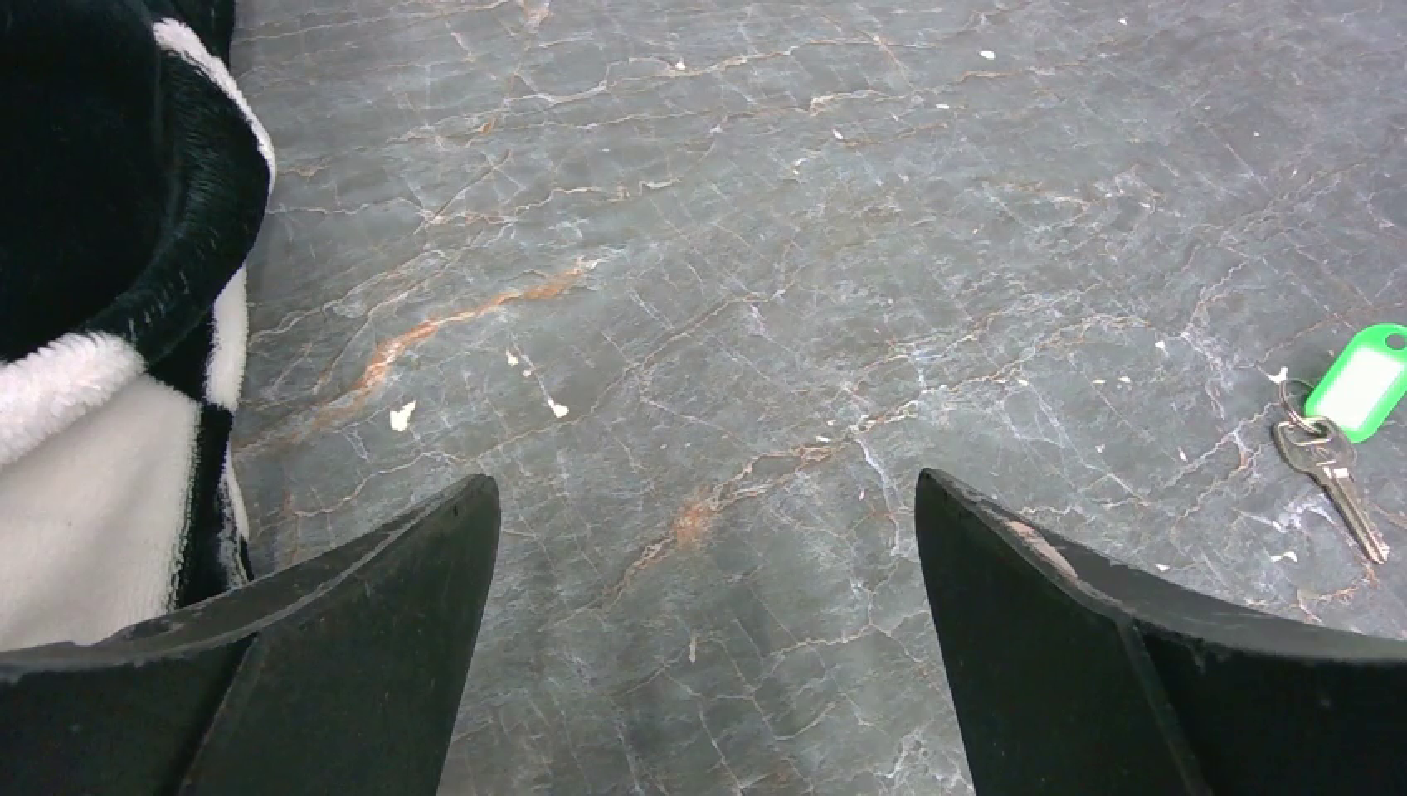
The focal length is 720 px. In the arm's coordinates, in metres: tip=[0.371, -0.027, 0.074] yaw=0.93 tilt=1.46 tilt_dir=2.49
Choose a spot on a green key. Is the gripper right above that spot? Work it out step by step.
Green key: at (1361, 390)
Spot straight below the gripper: (689, 590)
Offset right in the picture ≈ 0.235 m
Offset up in the picture ≈ 0.072 m
Picture right, in the arm's axes = (cos(yaw), sin(yaw)) = (cos(0.93), sin(0.93)) = (0.598, 0.802)
Picture up, in the arm's axes = (-sin(yaw), cos(yaw)) = (-0.802, 0.598)
Move = offset right * picture right + offset up * picture up = 0.235 * (0.598, 0.802) + 0.072 * (-0.802, 0.598) = (0.083, 0.232) m
Goal = tip + move = (0.371, -0.027) + (0.083, 0.232) = (0.454, 0.205) m
Length of the move = sqrt(0.083^2 + 0.232^2) = 0.246 m
Lined up (within 0.02 m)? 0.246 >= 0.02, so no
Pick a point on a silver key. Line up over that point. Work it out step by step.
Silver key: at (1316, 451)
Spot straight below the gripper: (689, 590)
Offset right in the picture ≈ 0.220 m
Offset up in the picture ≈ 0.053 m
Picture right, in the arm's axes = (cos(yaw), sin(yaw)) = (cos(0.93), sin(0.93)) = (0.598, 0.802)
Picture up, in the arm's axes = (-sin(yaw), cos(yaw)) = (-0.802, 0.598)
Move = offset right * picture right + offset up * picture up = 0.220 * (0.598, 0.802) + 0.053 * (-0.802, 0.598) = (0.089, 0.208) m
Goal = tip + move = (0.371, -0.027) + (0.089, 0.208) = (0.460, 0.181) m
Length of the move = sqrt(0.089^2 + 0.208^2) = 0.226 m
Lined up before the move (within 0.02 m)? 0.226 >= 0.02, so no
